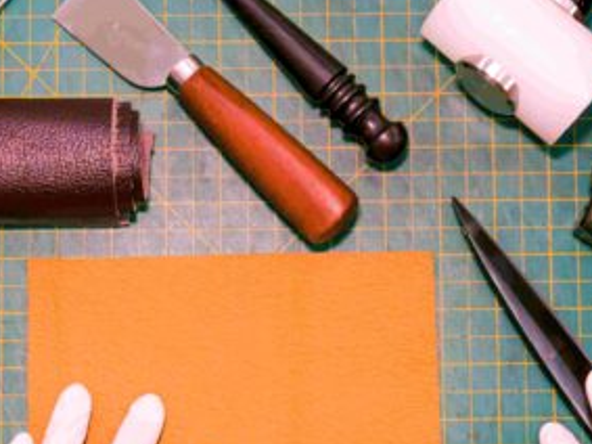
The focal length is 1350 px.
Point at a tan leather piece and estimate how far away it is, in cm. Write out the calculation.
Location: (256, 375)
Edge pixels: (30, 325), (436, 413)
Size in the image = √((436 - 30)² + (413 - 325)²) = 415 px
Actual size ≈ 19.1 cm
Depth = focal length × actual size / size in the image = 1350 × 19.1 / 415 = 62.1 cm
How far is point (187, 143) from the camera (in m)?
0.63
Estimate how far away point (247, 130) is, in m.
0.60
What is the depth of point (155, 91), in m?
0.63
